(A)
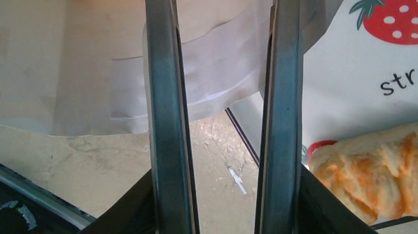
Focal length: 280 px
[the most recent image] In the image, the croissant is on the right.
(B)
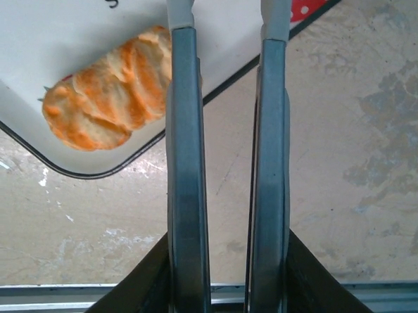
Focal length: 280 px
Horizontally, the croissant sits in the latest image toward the left.
